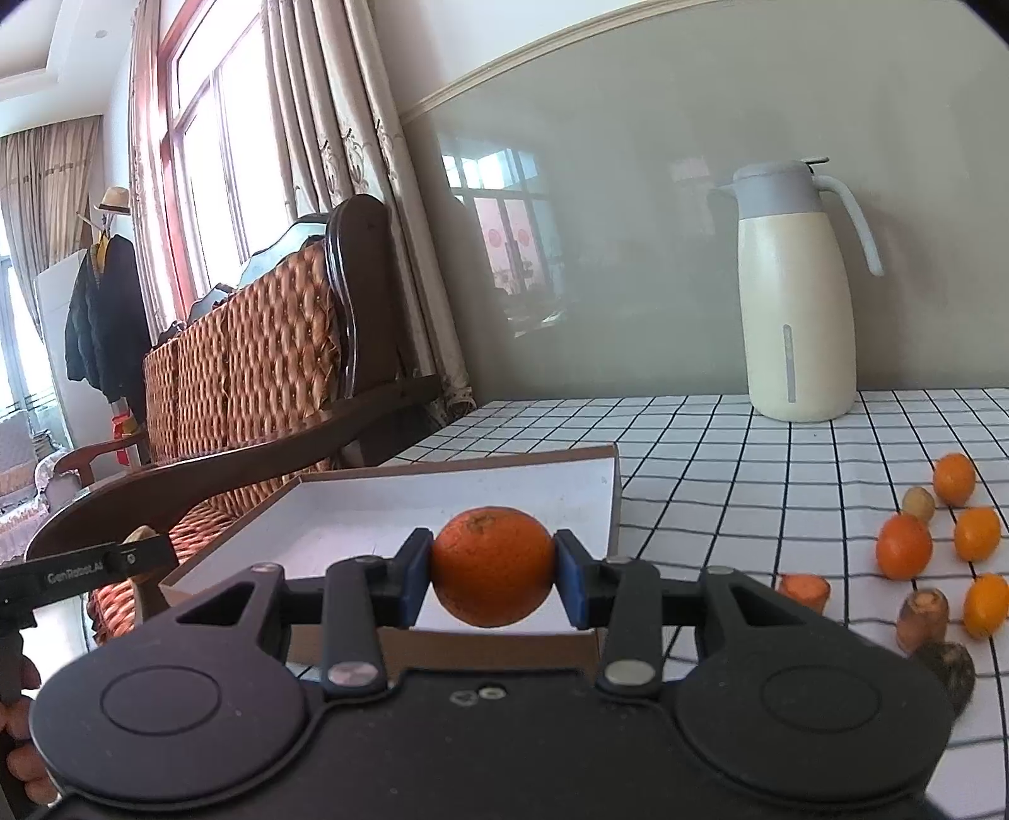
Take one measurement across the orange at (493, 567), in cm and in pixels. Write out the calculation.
Physical size ≈ 3.2 cm
Endpoints: (493, 506), (493, 627)
Size in the image = 627 − 506 = 121 px
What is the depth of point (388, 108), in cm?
68.2
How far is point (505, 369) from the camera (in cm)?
79.7
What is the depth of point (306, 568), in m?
0.374
